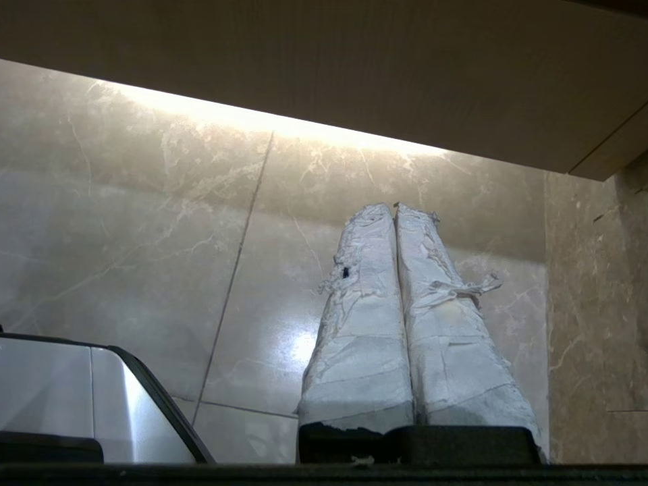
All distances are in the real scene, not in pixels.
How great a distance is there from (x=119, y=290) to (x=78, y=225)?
5.21 inches

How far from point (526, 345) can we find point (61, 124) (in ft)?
2.866

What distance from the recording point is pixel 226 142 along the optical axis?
30.99 inches

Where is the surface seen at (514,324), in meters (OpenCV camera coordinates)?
(0.317, 0.135, 0.702)

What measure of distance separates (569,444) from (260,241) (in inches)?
21.97

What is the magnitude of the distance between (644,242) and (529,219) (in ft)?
0.836

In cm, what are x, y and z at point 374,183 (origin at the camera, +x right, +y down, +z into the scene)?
(9.5, -11.1, 79.8)

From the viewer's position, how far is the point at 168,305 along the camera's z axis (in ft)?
2.219

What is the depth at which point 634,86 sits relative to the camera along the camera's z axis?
1.499 feet

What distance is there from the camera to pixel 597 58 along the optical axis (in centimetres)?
43.4

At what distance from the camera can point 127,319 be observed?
664 mm

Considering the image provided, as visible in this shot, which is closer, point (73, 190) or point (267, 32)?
point (267, 32)

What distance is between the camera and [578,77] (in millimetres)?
460

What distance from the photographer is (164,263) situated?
0.700 meters

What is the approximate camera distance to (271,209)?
0.753 metres

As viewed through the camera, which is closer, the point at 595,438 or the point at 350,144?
the point at 595,438

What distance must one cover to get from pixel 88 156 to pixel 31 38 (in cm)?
23.6

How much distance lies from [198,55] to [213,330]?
38.4 centimetres

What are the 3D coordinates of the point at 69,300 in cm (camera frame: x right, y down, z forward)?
(-37.5, 8.5, 67.0)

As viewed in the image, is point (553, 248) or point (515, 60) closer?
point (515, 60)

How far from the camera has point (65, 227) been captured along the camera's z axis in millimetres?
713
